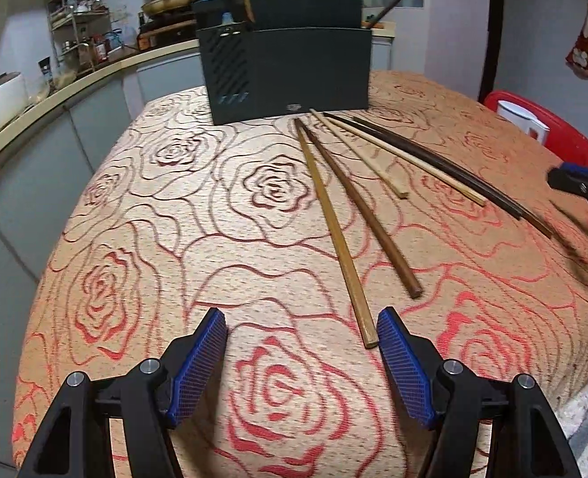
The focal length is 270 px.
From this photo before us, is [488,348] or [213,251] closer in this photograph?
[488,348]

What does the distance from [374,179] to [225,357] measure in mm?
168

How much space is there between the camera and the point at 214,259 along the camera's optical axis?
15.8cm

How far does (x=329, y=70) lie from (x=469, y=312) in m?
0.302

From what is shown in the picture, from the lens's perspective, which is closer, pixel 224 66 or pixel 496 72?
pixel 224 66

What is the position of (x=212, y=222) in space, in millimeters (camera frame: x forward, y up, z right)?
(181, 11, -56)

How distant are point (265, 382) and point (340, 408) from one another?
33 millimetres

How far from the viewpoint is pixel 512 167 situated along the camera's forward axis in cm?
23.2

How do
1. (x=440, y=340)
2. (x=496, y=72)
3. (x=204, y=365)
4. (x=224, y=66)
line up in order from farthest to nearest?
(x=496, y=72), (x=224, y=66), (x=440, y=340), (x=204, y=365)

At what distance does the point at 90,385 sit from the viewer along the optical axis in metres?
0.061

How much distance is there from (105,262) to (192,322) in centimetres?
9.0

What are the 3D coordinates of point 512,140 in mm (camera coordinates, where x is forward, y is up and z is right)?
(293, 150, 325)

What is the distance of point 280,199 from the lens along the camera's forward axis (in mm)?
195

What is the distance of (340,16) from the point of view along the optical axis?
0.270 metres

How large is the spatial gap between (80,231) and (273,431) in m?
0.219

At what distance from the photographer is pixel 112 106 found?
2.688 ft

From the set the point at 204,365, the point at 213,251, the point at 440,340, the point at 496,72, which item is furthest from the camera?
the point at 496,72

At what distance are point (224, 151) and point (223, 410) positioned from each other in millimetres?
230

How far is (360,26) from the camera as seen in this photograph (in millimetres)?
282

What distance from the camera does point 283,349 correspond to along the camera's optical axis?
0.385ft

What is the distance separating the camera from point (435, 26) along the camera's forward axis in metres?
0.676

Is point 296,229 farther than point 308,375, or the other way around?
point 296,229

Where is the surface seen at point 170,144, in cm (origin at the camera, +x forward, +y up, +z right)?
(28.8, 11.2, -14.6)
